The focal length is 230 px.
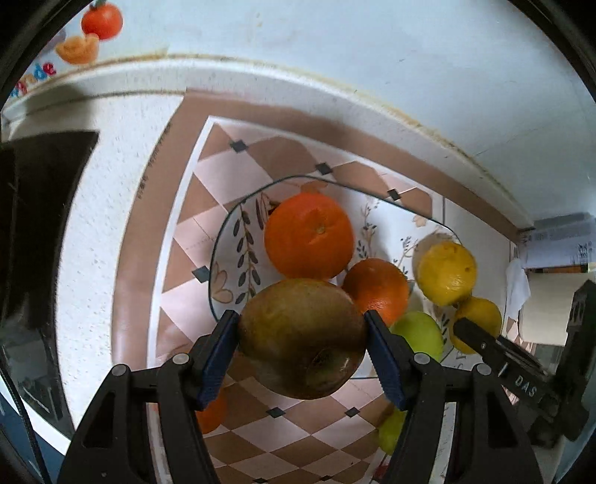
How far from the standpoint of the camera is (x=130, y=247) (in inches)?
6.32

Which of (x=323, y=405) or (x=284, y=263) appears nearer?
(x=284, y=263)

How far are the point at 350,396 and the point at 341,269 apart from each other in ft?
0.47

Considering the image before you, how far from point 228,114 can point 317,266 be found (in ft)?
0.57

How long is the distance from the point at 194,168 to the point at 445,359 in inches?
14.32

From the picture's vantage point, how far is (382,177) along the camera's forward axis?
0.744ft

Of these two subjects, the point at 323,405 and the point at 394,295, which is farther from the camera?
the point at 323,405

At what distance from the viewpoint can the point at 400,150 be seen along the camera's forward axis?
0.23m

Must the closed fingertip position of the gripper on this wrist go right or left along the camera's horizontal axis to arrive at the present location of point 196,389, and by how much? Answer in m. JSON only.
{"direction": "left", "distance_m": 0.036}

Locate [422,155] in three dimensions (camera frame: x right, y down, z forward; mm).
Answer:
(149, -119, 232)

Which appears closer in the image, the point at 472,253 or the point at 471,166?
the point at 471,166

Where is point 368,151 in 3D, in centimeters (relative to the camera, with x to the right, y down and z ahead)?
(7.5, -11.0, 22.5)

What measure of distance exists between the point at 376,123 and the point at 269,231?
0.17m

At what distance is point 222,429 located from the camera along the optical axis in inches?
6.49

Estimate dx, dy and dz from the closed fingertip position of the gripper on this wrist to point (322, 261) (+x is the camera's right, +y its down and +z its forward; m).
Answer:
(0.014, -0.029, 0.015)

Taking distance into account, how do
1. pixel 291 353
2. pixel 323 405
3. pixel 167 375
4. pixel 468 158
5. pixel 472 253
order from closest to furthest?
pixel 167 375 < pixel 291 353 < pixel 323 405 < pixel 468 158 < pixel 472 253

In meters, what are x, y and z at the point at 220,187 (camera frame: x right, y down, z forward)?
(-0.069, -0.056, 0.185)

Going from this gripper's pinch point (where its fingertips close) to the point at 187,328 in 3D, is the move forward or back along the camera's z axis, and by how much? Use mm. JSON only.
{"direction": "forward", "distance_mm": 38}

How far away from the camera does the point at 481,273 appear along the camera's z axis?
0.26 meters

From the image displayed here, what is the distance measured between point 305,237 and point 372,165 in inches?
5.56

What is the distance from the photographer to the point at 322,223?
14.3 centimetres

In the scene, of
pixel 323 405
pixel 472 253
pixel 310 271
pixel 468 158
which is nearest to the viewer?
pixel 310 271

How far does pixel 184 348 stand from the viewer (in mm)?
166

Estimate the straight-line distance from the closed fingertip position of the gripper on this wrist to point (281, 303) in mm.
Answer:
36

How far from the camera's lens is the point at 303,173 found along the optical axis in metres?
0.20

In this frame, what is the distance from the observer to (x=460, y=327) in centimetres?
15.7

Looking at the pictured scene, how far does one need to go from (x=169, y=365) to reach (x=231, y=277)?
0.10m
